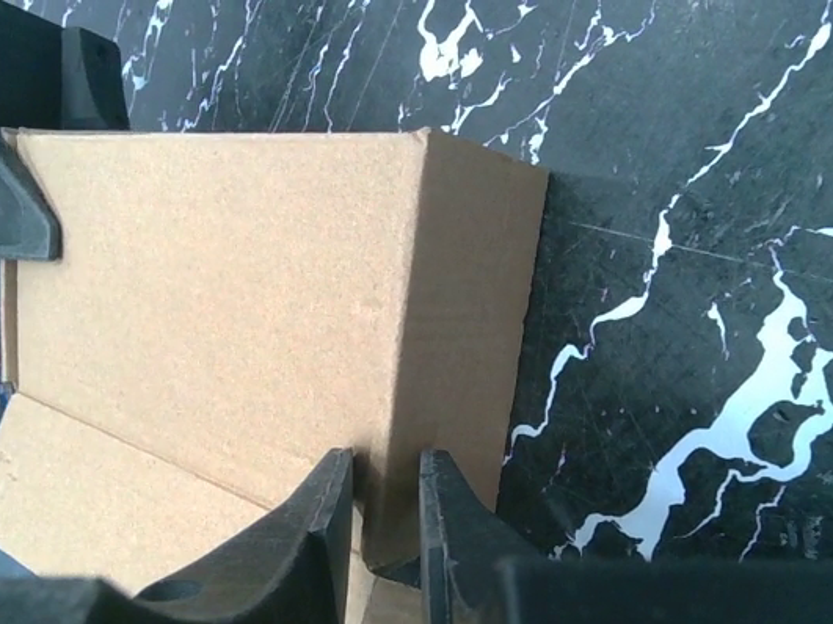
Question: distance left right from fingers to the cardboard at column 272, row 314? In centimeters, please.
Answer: left: 2.7

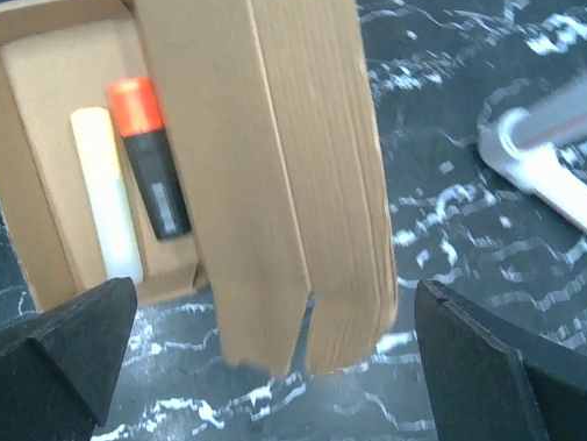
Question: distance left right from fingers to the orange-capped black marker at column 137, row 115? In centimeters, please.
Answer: left: 9.2

